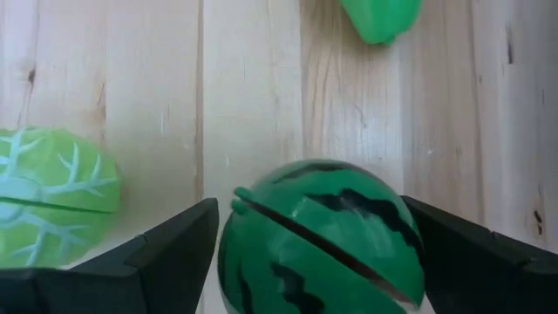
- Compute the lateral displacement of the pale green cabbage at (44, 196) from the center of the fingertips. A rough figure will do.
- 0.08 m to the left or so.
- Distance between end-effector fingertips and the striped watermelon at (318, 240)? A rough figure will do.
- Something like 0.05 m.
